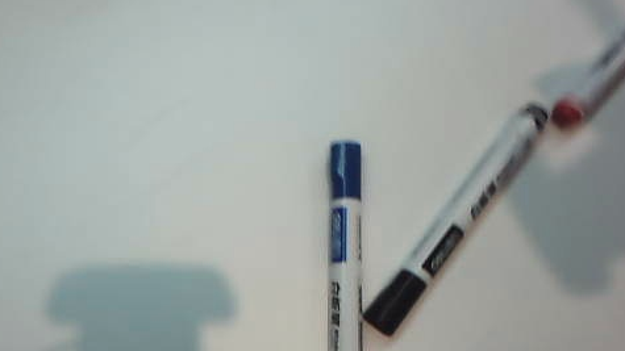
the black cap at 396,300 tip-to-tip length (centimetres)	3
